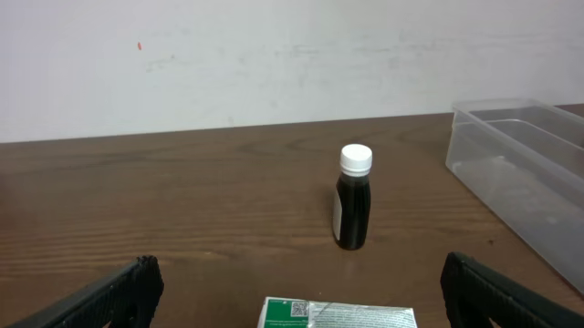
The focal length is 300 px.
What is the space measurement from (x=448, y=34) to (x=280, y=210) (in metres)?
0.474

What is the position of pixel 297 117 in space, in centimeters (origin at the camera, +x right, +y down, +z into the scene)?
(0.8, -9.9, 61.5)

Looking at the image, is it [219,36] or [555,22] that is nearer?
[219,36]

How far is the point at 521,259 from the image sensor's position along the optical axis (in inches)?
11.96

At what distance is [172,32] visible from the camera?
0.510 metres

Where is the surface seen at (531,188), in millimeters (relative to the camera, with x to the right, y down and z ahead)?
(246, 24, 304)

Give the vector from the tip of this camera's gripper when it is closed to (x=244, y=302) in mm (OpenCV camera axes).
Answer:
(-45, 93, 176)

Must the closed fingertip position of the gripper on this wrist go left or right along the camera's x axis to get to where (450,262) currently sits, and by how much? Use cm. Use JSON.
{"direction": "right", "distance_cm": 4.9}

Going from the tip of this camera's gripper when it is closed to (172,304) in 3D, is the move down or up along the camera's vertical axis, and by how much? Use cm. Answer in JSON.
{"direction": "down", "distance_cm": 9.6}

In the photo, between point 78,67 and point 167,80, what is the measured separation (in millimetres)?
152

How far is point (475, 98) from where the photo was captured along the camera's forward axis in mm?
639

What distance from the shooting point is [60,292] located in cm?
28.5

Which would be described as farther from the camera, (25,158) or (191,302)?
(25,158)

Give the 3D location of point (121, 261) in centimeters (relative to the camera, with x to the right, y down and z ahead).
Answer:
(-18.6, 10.4, 31.6)

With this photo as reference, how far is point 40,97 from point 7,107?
0.065 m

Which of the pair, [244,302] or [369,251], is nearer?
[244,302]

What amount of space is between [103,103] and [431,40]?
25.06 inches

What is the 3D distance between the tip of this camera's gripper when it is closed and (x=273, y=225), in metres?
0.267

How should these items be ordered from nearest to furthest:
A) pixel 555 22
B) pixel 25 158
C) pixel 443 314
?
pixel 443 314
pixel 25 158
pixel 555 22

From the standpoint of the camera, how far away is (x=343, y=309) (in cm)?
23.2

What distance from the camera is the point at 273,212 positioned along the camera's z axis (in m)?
0.379

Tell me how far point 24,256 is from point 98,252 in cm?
8.2

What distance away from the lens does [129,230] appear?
35.6cm

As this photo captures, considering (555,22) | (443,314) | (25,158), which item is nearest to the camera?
(443,314)

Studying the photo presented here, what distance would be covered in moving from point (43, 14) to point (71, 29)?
0.041m

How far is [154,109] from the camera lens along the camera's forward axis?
1.885ft

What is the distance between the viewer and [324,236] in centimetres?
34.1
